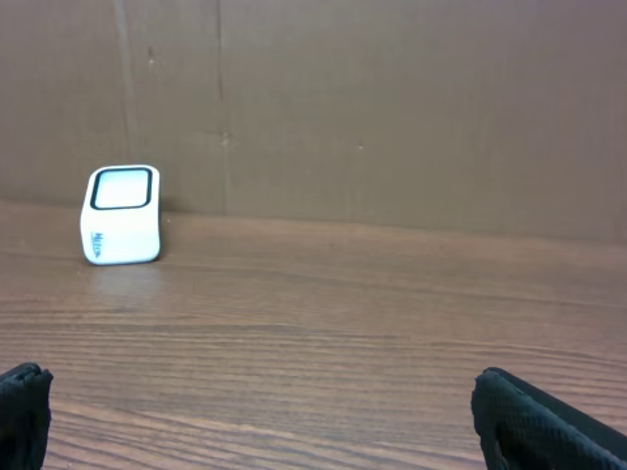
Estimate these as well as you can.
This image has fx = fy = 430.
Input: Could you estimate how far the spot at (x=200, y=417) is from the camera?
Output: ~308 mm.
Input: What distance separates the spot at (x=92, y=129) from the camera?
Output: ~613 mm.
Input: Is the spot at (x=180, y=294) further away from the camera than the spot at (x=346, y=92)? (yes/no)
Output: No.
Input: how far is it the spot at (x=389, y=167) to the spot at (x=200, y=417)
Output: ~419 mm.
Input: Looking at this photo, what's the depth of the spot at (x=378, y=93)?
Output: ~563 mm.
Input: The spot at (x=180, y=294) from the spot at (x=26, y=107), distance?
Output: ~425 mm.
